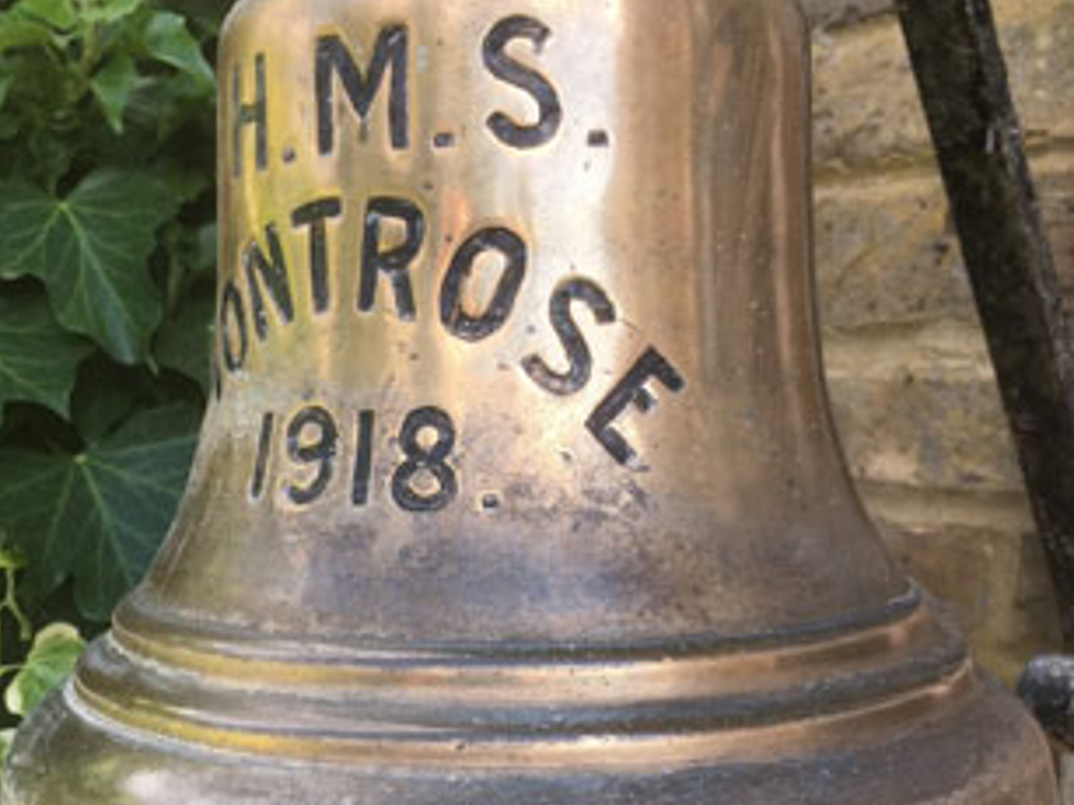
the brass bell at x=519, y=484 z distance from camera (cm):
54.9
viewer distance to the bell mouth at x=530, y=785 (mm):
503
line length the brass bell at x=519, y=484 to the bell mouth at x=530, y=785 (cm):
8.3
